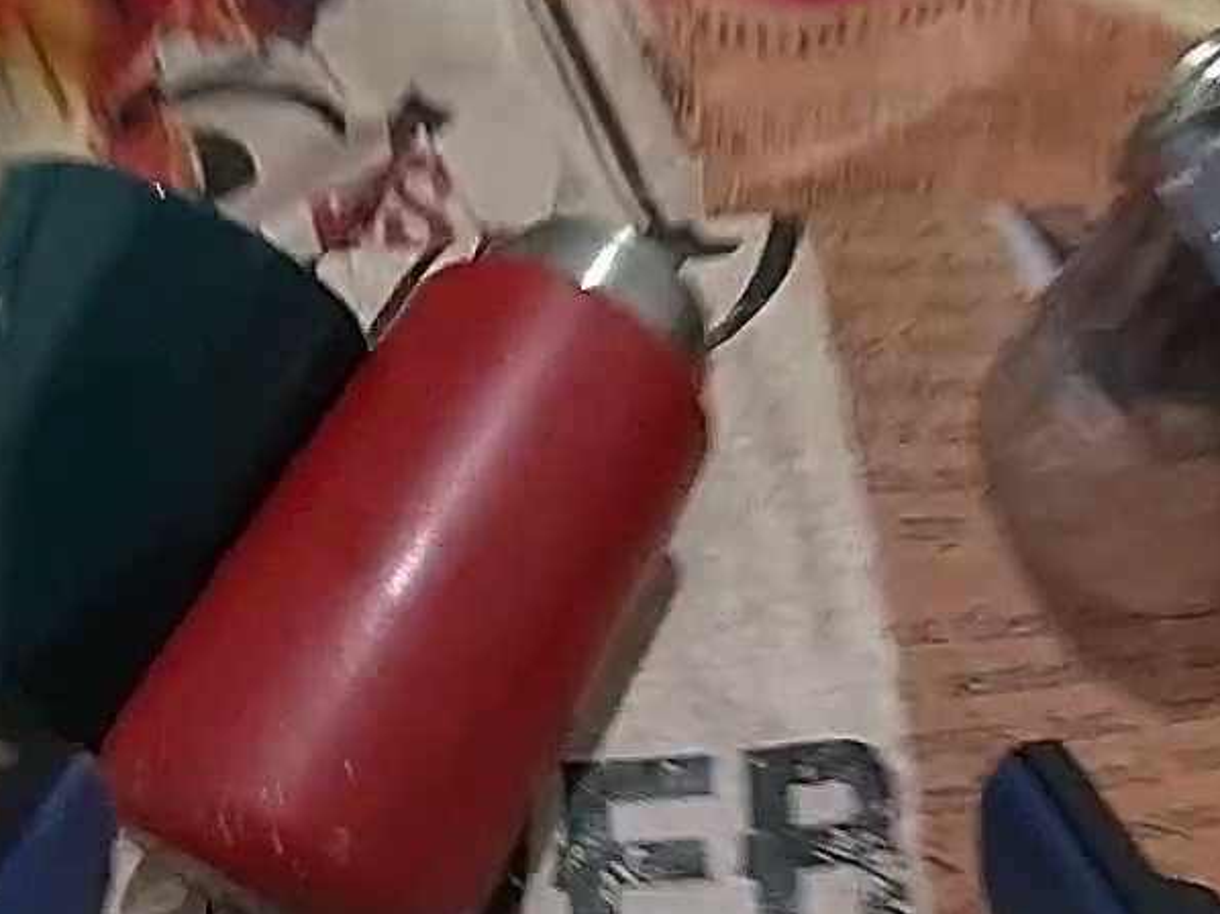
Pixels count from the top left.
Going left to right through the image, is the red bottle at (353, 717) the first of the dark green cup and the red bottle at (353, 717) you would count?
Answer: no
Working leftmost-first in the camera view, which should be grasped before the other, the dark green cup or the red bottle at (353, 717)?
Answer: the dark green cup
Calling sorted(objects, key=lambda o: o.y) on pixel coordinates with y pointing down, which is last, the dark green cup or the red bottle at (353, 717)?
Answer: the red bottle
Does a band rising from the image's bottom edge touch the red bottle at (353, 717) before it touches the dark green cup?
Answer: yes
